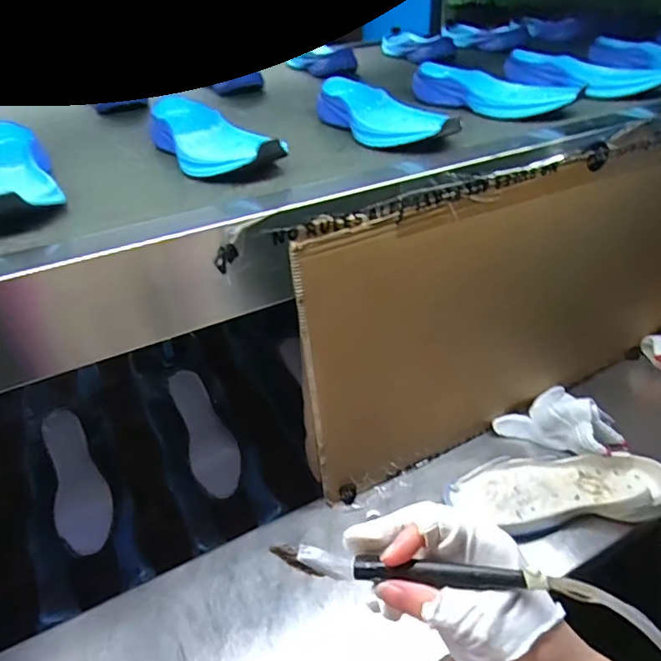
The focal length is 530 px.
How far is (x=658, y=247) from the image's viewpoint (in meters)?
0.83

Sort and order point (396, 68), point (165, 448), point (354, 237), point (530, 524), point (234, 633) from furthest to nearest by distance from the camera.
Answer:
point (396, 68) > point (165, 448) > point (530, 524) > point (234, 633) > point (354, 237)

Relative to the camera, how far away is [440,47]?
39.64 inches

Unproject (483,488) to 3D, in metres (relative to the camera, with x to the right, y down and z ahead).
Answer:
(0.203, 0.209, 0.698)

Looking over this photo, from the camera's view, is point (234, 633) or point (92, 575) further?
point (92, 575)

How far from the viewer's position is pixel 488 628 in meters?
0.29

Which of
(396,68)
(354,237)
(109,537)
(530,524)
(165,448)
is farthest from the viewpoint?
(396,68)

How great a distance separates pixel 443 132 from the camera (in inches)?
22.35

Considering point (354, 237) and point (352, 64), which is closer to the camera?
point (354, 237)

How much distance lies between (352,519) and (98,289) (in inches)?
20.87

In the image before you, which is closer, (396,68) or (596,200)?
(596,200)

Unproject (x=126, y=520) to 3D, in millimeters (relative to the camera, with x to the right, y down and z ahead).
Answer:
(-291, 271, 749)

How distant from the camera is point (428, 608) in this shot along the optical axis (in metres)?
0.30

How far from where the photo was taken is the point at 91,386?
1.04 m

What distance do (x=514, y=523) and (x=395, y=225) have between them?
396 mm

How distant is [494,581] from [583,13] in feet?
4.00

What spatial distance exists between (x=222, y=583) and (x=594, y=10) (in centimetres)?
124.1

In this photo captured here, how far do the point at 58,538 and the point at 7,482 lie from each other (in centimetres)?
25.1

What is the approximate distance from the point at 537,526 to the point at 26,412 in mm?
868

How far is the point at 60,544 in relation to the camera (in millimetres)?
727

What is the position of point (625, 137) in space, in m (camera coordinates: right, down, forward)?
(0.359, -0.235, 0.638)

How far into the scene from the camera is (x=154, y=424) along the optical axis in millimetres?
882

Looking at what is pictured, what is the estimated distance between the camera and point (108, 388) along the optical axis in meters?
1.08
